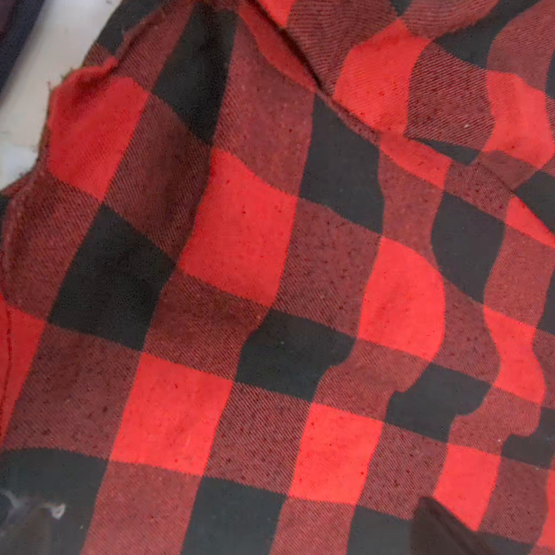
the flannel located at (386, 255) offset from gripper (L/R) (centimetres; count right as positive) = +7
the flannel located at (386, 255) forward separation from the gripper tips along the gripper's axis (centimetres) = 8
